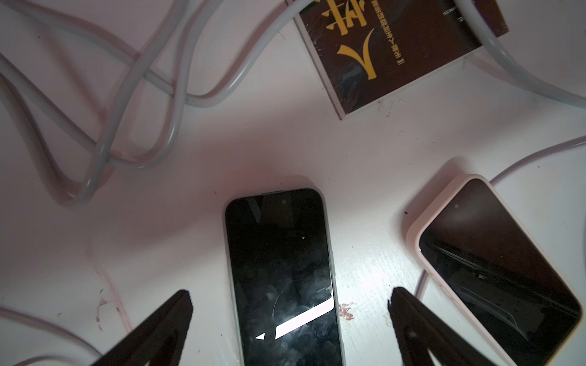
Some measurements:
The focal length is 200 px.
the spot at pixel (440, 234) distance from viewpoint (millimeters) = 149
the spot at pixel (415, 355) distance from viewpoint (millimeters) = 80
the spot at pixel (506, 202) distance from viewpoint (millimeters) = 169
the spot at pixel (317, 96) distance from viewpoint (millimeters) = 159
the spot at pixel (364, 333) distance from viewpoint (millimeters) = 160
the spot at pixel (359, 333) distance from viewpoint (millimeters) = 159
